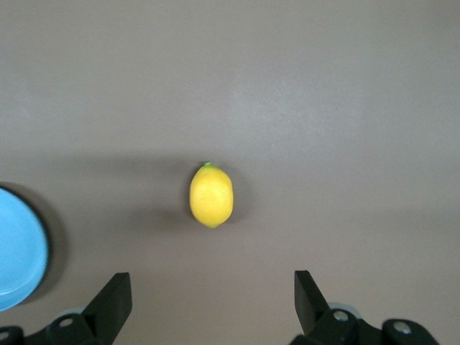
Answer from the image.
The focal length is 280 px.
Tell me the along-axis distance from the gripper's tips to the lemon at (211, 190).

about 0.208 m

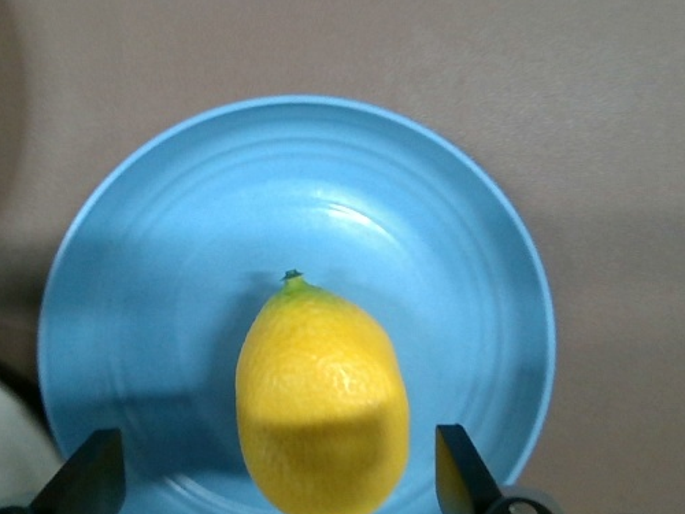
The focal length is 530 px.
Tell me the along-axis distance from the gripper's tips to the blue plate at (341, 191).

about 0.062 m

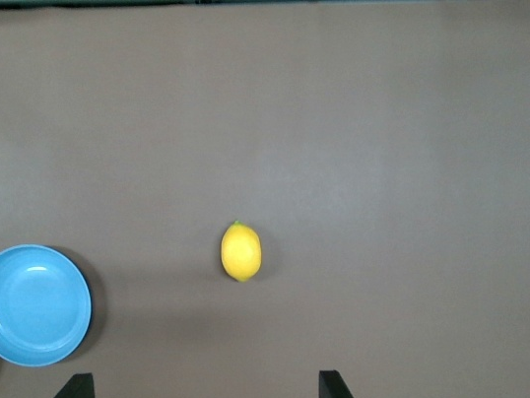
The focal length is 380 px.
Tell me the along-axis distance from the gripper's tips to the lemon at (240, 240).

about 0.399 m

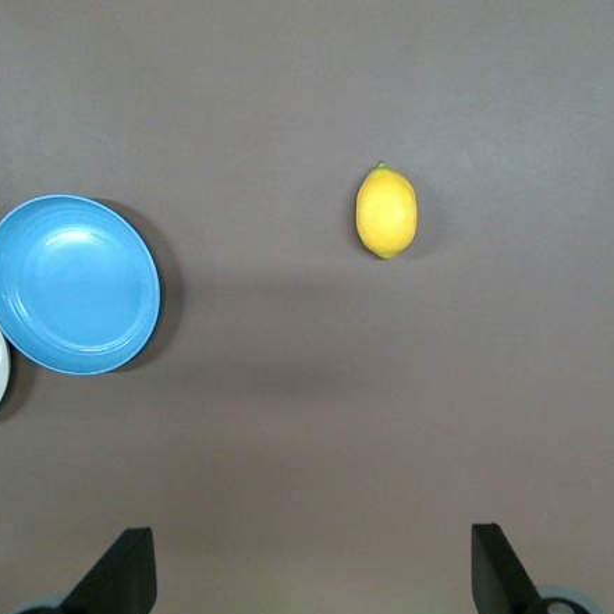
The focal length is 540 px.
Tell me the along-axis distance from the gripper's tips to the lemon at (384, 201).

about 0.367 m

